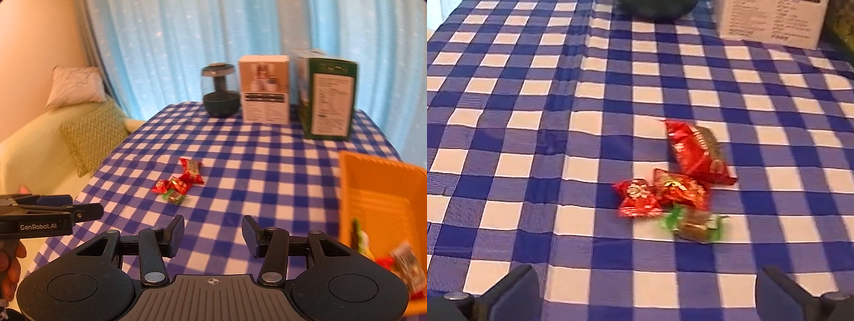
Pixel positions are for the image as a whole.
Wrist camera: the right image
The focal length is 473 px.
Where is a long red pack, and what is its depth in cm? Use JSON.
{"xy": [701, 152], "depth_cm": 35.7}
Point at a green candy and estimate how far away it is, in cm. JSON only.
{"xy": [692, 225], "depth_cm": 32.2}
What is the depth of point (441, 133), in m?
0.39
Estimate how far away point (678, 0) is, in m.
0.58
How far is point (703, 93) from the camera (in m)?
0.47
